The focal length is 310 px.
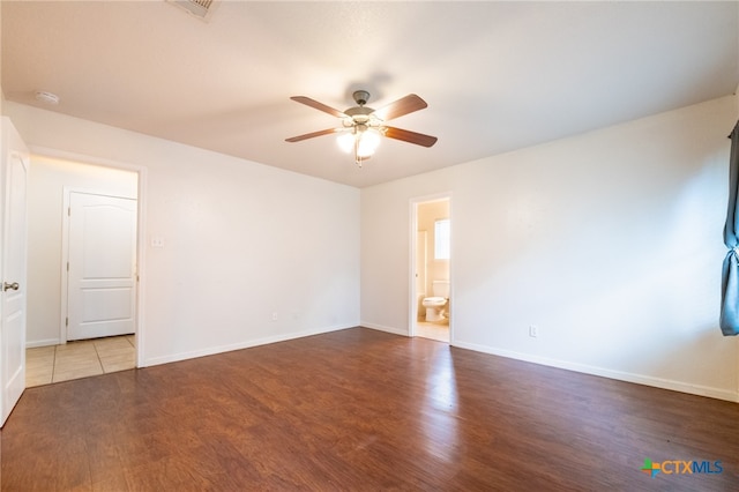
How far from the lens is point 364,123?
2.50m

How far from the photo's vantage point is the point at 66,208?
4.53 meters

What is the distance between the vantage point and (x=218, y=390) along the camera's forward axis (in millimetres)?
2836

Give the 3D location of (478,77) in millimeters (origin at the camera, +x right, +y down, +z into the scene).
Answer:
(810, -1248, 2334)

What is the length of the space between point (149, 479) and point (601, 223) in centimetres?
417

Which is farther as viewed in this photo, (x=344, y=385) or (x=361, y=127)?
(x=344, y=385)

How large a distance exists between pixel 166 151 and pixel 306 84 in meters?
2.22

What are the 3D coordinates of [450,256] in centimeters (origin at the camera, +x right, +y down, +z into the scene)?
(114, 15, 442)

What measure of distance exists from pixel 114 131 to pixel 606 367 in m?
5.62

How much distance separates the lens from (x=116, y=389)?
2.84m

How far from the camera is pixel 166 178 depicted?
144 inches

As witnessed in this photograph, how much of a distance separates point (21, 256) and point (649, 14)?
4.73m

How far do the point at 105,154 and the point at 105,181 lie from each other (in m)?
2.14

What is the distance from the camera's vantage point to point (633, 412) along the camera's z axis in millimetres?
2428

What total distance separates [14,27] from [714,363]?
18.3 feet

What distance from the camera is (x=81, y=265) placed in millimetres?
4648

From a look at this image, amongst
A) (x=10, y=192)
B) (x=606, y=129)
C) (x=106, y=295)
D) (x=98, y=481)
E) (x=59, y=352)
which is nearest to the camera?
(x=98, y=481)

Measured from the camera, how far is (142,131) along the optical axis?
3.38 meters

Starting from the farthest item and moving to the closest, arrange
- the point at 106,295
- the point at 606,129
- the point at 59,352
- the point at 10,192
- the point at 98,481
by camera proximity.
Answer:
the point at 106,295 > the point at 59,352 > the point at 606,129 > the point at 10,192 > the point at 98,481

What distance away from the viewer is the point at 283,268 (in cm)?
471

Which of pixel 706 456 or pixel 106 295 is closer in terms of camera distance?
pixel 706 456

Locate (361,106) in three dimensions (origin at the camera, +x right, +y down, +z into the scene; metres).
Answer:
(-0.06, -1.09, 2.46)

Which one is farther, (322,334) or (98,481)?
(322,334)
